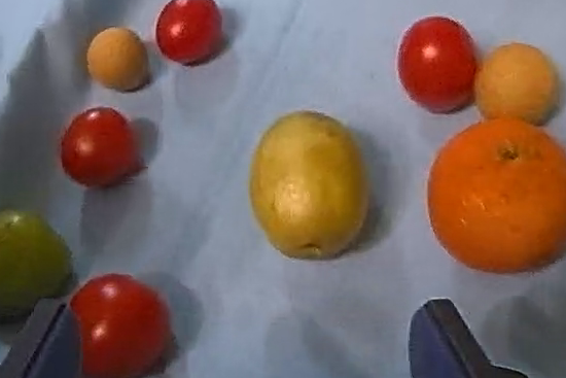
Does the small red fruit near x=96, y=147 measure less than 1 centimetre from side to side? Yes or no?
No.

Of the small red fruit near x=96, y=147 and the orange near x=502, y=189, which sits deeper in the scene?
The small red fruit.

